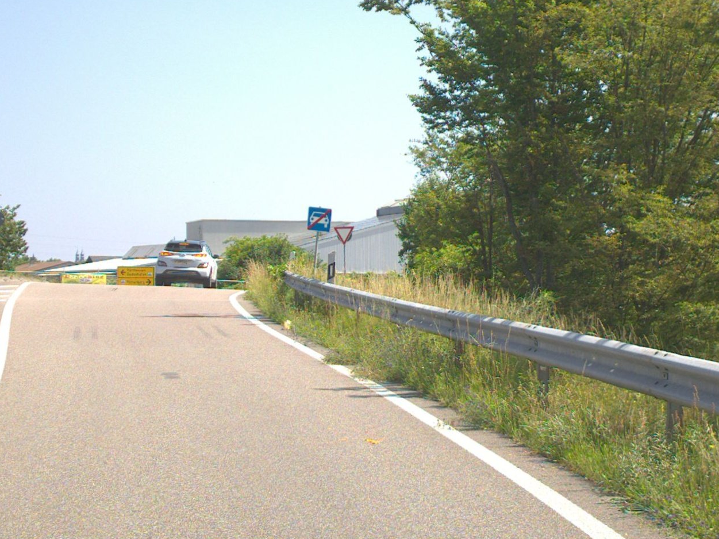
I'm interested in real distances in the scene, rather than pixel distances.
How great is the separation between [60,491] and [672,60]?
24424 mm

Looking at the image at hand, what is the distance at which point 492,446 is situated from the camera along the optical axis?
14.4 metres

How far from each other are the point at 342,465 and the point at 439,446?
1320 millimetres

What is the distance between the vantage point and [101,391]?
19.5m

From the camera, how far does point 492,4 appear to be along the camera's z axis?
118ft

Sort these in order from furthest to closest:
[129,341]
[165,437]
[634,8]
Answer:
1. [634,8]
2. [129,341]
3. [165,437]

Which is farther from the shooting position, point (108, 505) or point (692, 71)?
point (692, 71)

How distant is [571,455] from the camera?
1335 centimetres

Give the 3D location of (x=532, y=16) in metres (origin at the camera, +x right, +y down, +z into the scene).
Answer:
(3.06, -4.44, 34.83)

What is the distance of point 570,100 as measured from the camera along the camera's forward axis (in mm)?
35264

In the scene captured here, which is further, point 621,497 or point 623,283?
point 623,283

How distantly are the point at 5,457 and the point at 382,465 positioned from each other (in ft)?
8.78

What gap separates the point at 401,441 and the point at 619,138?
24.1 m

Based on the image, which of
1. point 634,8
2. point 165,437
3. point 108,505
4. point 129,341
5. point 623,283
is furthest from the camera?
point 634,8

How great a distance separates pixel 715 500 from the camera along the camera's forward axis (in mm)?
10270

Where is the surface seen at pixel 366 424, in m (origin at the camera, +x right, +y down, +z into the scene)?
(0.06, 1.27, 16.13)

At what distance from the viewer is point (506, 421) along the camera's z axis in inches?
615

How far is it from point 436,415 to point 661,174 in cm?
1762

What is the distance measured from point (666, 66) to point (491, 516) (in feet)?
81.5

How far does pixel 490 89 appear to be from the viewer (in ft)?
139

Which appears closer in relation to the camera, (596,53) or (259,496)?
(259,496)

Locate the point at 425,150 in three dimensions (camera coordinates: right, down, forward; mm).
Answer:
(1869, -3396, 56401)

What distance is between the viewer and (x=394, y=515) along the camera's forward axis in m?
11.0
